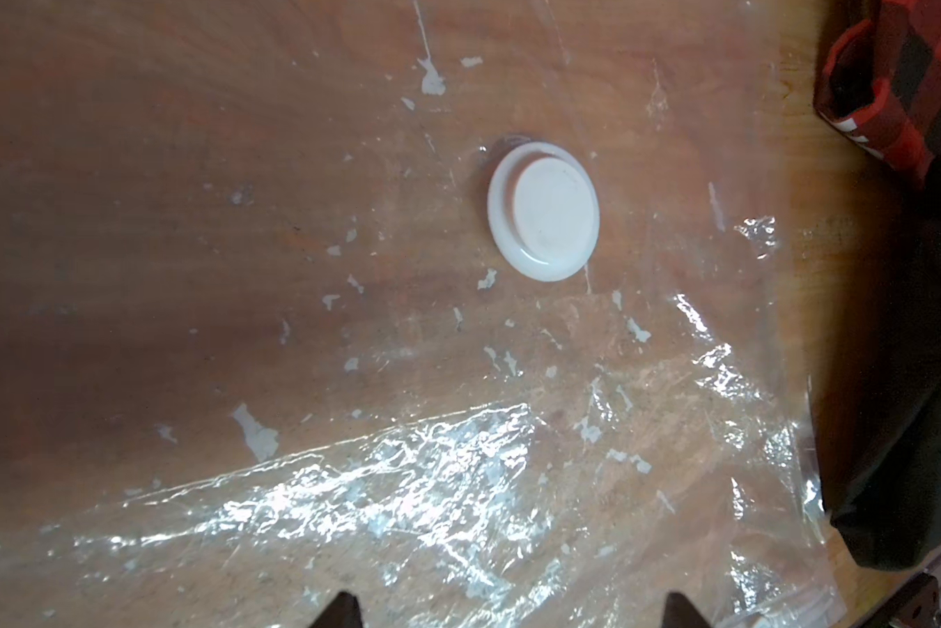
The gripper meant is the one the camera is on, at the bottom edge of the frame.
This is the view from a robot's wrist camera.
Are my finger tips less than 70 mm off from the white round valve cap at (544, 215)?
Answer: no
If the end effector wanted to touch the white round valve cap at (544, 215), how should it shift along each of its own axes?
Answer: 17 mm right, 47 mm up, 142 mm forward
